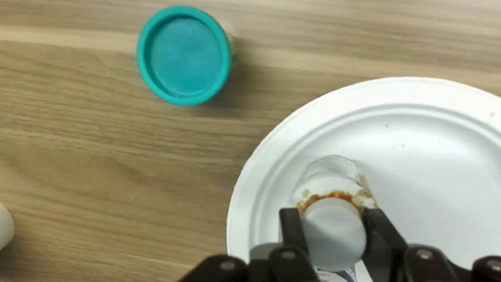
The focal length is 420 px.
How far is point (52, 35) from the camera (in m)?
0.287
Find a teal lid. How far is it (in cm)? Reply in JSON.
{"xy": [182, 49], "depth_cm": 22.3}
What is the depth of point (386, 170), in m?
0.273
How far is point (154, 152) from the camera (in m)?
0.299
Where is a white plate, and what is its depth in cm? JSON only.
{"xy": [467, 166], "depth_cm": 26.2}
